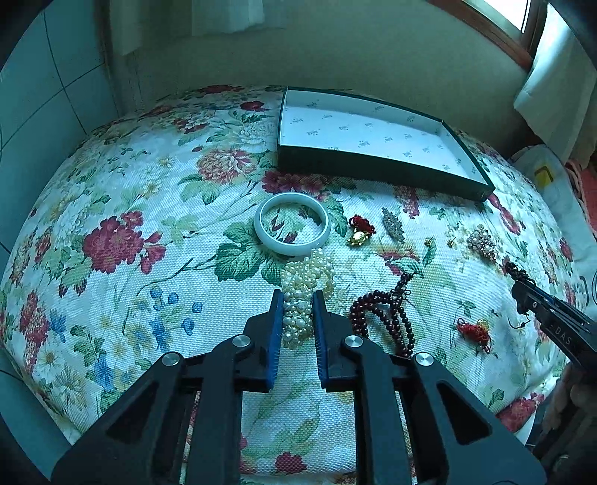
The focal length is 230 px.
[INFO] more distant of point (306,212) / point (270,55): Point (270,55)
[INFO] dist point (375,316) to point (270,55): 613 millimeters
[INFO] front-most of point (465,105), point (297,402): Point (297,402)
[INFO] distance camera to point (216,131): 296 millimeters
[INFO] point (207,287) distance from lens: 170 millimeters
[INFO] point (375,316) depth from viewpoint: 170 millimeters
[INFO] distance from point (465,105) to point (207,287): 846 millimeters
